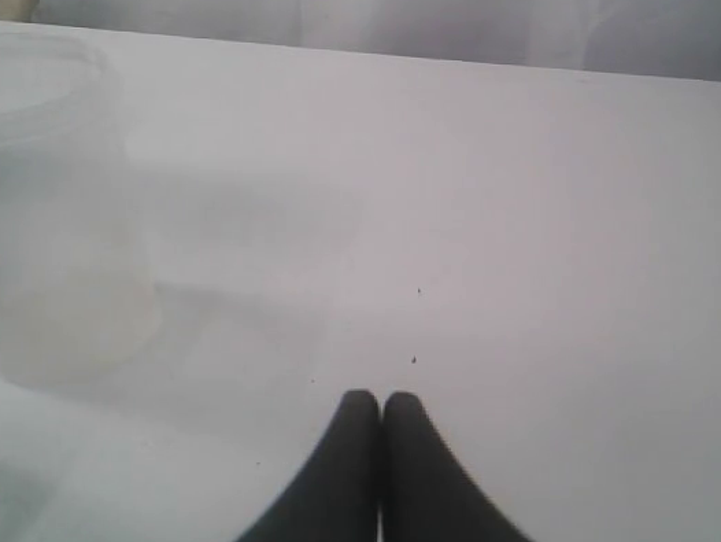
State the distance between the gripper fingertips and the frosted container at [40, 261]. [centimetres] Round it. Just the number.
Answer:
21
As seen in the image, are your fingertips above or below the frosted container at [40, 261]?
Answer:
below
